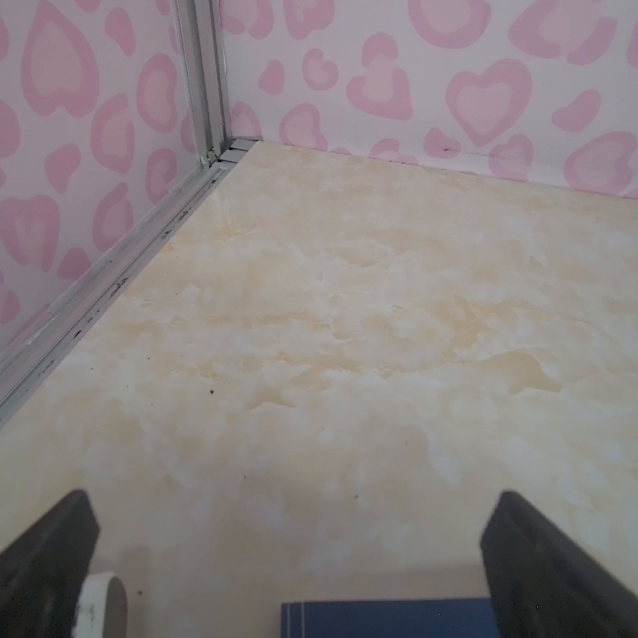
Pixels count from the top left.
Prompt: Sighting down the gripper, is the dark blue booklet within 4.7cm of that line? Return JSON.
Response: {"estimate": false}

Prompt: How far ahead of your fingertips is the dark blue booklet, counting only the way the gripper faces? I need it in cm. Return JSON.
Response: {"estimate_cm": 2}

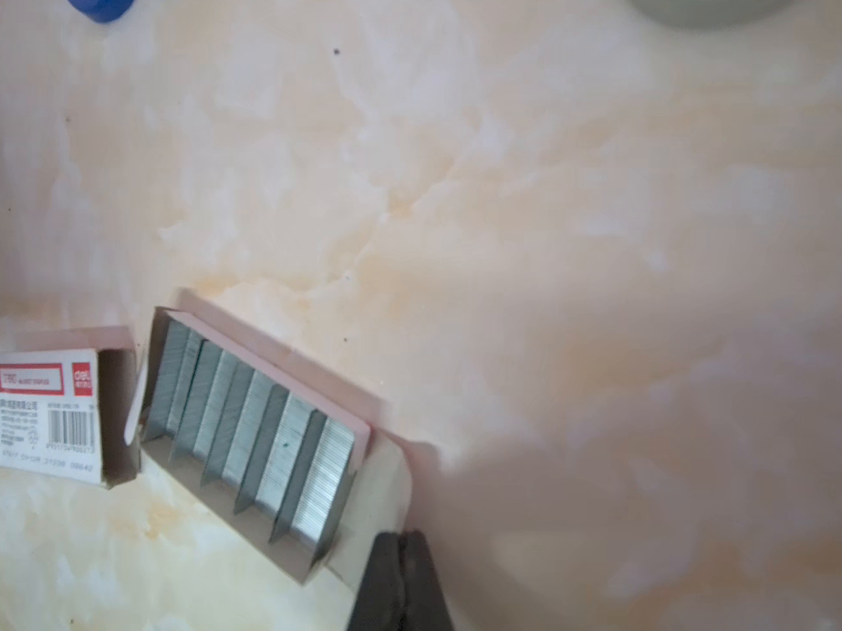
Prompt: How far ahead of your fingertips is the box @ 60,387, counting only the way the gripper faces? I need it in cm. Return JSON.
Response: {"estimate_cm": 6}

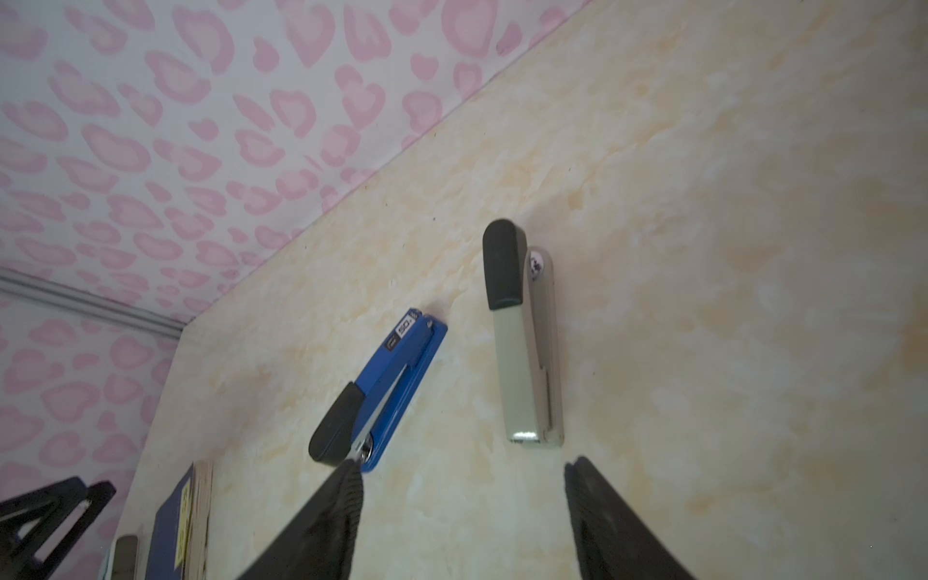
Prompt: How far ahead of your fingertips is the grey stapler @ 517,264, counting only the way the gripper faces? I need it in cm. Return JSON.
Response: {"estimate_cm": 15}

